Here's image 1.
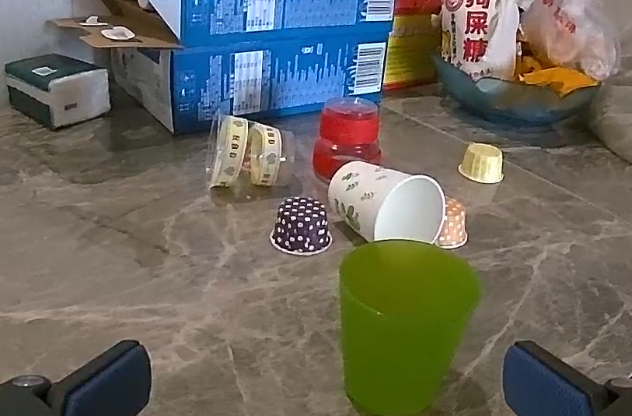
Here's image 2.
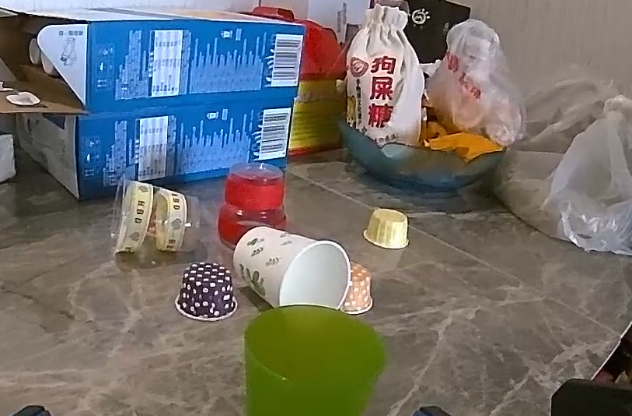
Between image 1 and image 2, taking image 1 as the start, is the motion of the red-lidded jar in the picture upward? no
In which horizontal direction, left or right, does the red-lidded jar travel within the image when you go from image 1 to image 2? left
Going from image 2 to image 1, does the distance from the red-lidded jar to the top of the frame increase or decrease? decrease
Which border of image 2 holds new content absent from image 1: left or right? right
